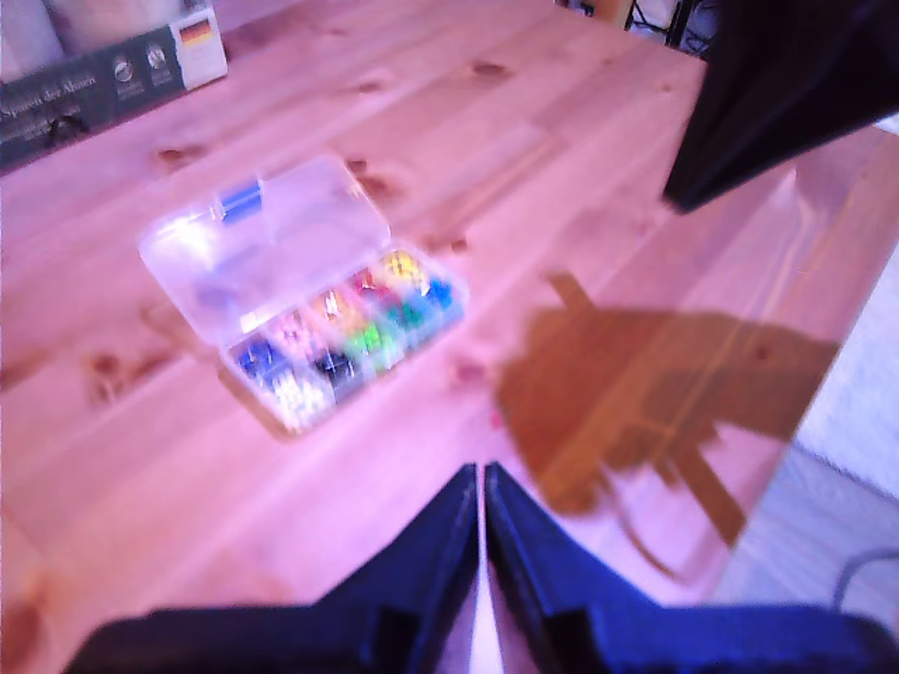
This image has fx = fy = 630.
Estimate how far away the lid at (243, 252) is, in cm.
36.4
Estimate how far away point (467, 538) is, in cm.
10.5
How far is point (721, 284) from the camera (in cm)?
39.8
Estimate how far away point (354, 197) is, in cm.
41.2
